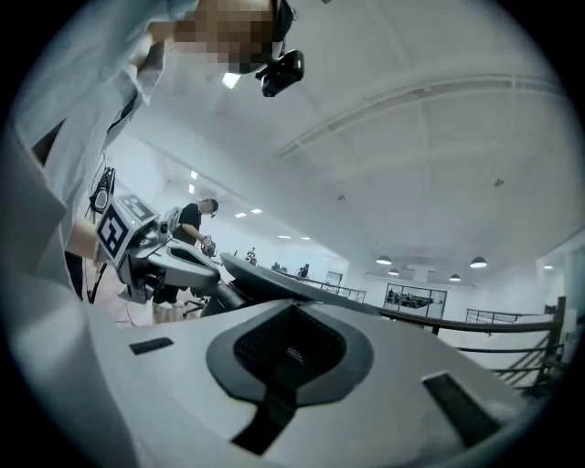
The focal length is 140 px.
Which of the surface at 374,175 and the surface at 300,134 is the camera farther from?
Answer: Measured from the camera, the farther of the surface at 374,175 and the surface at 300,134 is the surface at 374,175.
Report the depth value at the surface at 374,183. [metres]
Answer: The camera sees the surface at 374,183 at a depth of 2.82 m.
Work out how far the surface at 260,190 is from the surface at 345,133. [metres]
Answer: Measured point to point, the surface at 260,190 and the surface at 345,133 are 1.98 m apart.
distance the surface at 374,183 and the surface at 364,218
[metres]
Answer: In the real scene, the surface at 374,183 and the surface at 364,218 are separated by 1.52 m, point to point.
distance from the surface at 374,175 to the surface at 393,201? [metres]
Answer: The Euclidean distance from the surface at 374,175 to the surface at 393,201 measures 0.99 m.
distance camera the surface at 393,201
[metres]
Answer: The surface at 393,201 has a depth from the camera of 3.04 m.
